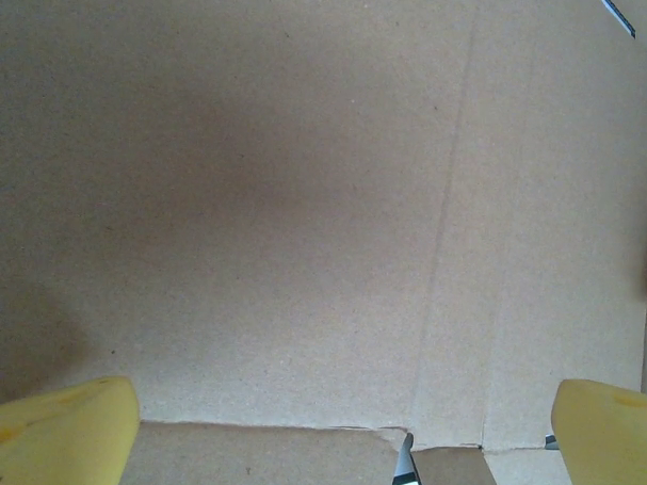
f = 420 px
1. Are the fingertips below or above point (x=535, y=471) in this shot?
Above.
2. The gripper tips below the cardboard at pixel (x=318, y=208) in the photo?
Yes.
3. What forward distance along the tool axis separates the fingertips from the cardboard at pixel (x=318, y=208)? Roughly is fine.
7 cm.
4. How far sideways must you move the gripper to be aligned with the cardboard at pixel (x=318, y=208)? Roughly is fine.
1 cm to the left.
